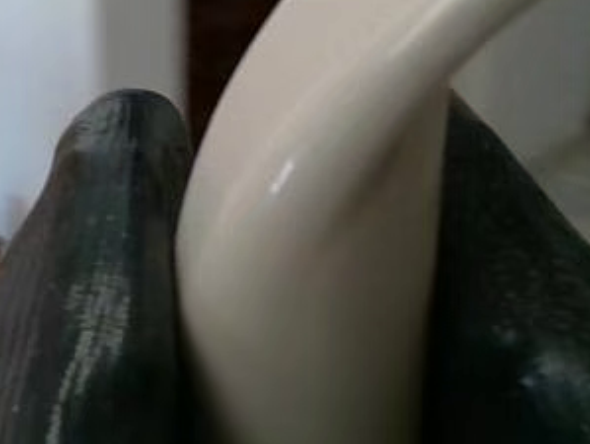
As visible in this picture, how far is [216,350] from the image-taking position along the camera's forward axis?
2.50 inches

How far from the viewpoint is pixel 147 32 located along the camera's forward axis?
989 millimetres

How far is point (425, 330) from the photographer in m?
0.07

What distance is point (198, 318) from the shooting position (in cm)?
6.4
